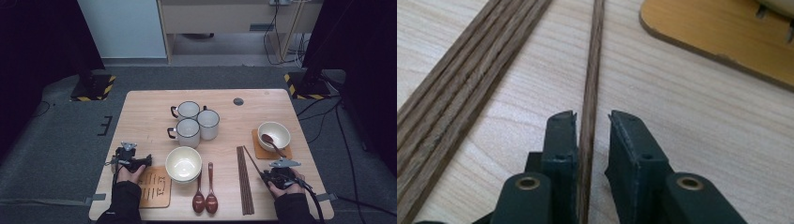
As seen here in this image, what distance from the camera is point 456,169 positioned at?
11.9 centimetres

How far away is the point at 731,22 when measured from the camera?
0.490 ft

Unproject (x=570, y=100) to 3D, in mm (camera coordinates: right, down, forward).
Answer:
(-11, -5, 133)

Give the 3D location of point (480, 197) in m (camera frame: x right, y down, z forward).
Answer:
(-0.046, 0.034, 0.115)

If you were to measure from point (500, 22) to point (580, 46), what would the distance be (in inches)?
1.63

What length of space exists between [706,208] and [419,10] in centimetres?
16.4

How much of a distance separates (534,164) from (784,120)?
0.361 feet

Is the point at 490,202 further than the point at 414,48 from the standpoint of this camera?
No

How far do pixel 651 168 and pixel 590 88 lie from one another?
0.222 ft

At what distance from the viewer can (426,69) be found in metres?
0.137

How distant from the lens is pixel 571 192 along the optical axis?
0.074 meters

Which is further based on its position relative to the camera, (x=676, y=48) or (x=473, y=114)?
(x=676, y=48)

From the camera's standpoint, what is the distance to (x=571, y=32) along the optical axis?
14.8cm

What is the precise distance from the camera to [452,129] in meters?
0.122

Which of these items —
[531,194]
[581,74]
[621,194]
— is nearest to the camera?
[531,194]

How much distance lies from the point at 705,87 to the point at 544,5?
0.289 ft

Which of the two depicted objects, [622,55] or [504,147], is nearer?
[504,147]

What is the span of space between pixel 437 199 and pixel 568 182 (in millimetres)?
71

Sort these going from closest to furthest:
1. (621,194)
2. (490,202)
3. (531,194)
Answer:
(531,194) < (621,194) < (490,202)

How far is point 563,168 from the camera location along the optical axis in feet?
0.240

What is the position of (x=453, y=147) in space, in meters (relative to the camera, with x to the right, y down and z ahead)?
(-0.060, 0.015, 0.121)

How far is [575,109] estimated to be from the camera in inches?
5.20

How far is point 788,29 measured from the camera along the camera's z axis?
14.8 centimetres
